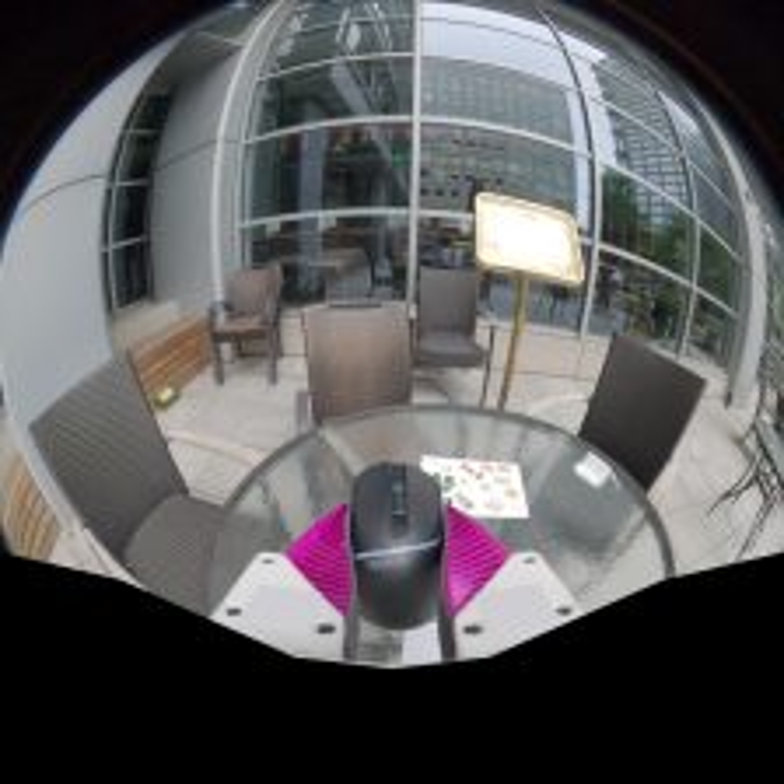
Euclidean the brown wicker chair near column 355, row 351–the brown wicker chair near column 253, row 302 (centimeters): 184.7
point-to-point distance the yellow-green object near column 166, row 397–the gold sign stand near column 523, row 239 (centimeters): 278.3
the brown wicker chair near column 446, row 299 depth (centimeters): 244.2
